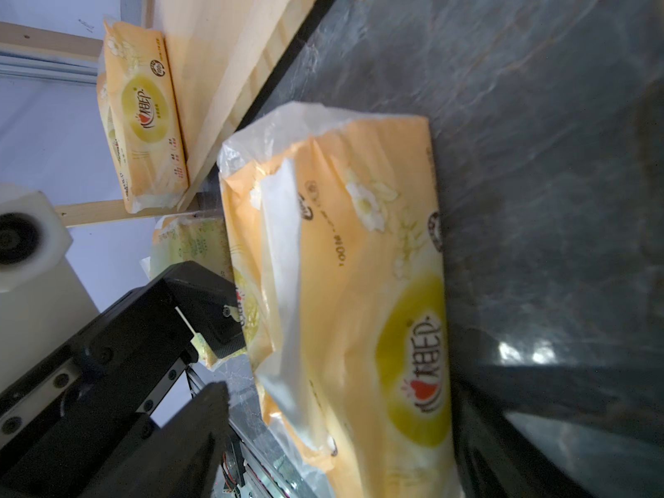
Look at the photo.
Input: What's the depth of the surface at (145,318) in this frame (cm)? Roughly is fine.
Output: Approx. 16 cm
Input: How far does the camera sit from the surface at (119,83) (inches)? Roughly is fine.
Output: Approx. 9 in
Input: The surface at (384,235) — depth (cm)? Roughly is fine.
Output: Approx. 7 cm
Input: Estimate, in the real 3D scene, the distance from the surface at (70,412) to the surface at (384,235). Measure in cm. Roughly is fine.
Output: Approx. 16 cm
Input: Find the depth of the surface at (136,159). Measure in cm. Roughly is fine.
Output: Approx. 23 cm
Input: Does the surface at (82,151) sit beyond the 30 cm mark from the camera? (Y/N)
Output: Y
